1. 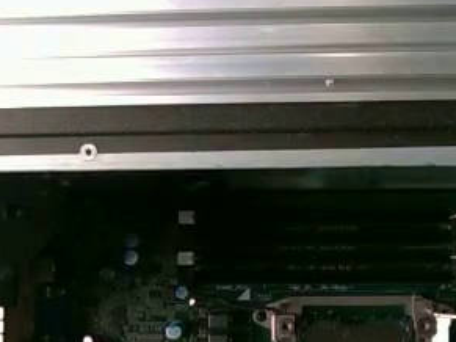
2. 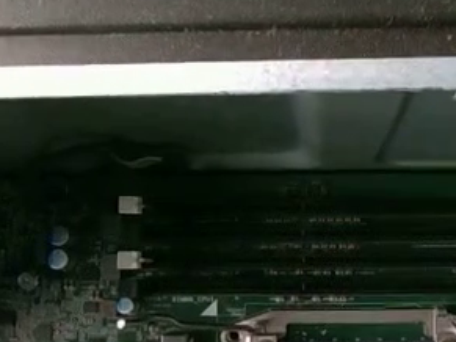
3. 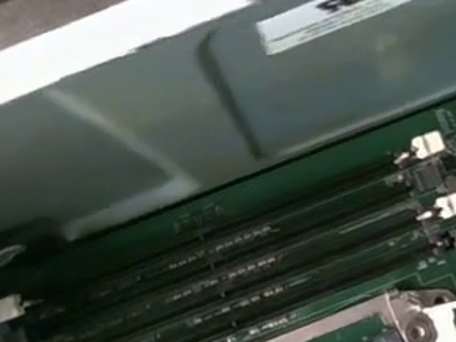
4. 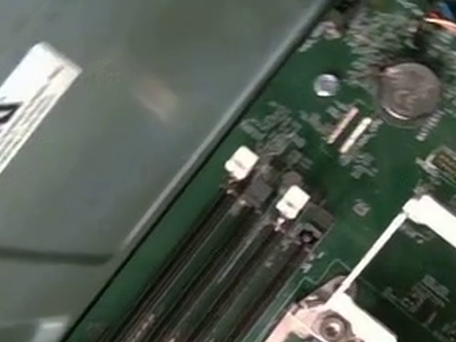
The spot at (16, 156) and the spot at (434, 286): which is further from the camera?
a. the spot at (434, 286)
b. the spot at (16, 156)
a.
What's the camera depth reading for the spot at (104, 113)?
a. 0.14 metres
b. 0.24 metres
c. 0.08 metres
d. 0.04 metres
a.
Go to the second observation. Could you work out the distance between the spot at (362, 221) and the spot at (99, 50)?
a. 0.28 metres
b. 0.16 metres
b.
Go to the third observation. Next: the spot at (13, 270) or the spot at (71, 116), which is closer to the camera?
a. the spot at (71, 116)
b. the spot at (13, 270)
a.
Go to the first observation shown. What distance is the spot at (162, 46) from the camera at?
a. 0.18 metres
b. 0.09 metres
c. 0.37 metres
c.
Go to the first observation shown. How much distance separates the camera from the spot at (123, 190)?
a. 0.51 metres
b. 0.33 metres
b.
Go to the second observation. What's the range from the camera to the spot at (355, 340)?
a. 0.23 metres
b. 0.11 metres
a.
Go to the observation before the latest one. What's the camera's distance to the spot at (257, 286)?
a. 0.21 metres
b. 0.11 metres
a.
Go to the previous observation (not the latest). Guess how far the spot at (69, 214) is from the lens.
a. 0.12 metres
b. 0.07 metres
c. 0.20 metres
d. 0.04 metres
c.
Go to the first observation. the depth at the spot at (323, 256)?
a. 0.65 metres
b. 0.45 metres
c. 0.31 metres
c.
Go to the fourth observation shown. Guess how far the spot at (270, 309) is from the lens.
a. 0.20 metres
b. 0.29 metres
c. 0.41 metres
a.
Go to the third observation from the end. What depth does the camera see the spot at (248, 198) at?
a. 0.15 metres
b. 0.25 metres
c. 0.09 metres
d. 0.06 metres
b.
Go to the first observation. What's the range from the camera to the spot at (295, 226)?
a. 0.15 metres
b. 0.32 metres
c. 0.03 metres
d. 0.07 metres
b.
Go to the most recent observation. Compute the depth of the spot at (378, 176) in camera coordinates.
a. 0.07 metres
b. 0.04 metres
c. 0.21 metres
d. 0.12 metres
c.
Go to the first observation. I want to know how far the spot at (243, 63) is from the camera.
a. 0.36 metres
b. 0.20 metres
a.
